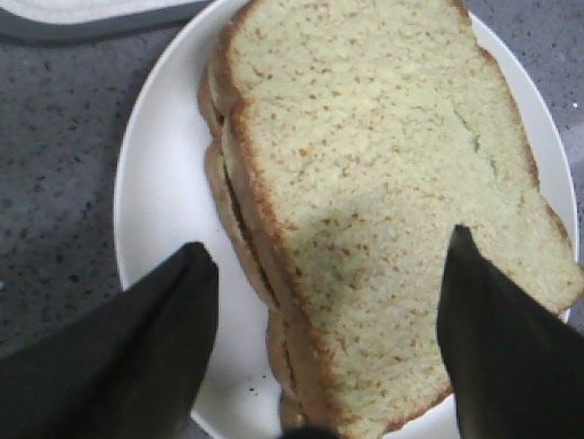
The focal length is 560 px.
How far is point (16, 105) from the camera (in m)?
0.174
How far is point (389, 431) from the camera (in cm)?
16.5
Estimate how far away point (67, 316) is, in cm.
16.9
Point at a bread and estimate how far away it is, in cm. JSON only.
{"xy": [361, 115], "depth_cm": 18.3}
